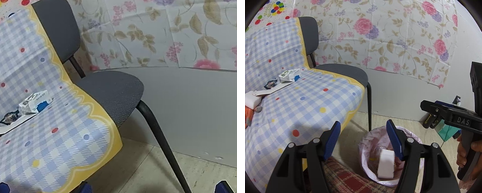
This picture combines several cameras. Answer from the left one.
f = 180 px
Where along the depth axis is the small carton @ (36, 103), counting from the camera? -> 487 millimetres.
Could you estimate how far the dark wrapper @ (10, 118) is from the camera? -> 522 millimetres.
how far is the dark wrapper @ (10, 118) from the checkered cloth @ (47, 153) in real life -> 344 millimetres.
For pixel (77, 116) and pixel (84, 138), whose distance to the camera is larger? -> Pixel (77, 116).
Is pixel (123, 111) less than 170 millimetres from the camera? (yes/no) -> No.
is the checkered cloth @ (47, 153) further away than 200 millimetres from cam
(yes/no) -> Yes.
distance the small carton @ (36, 103) and pixel (138, 132) -> 532 millimetres.
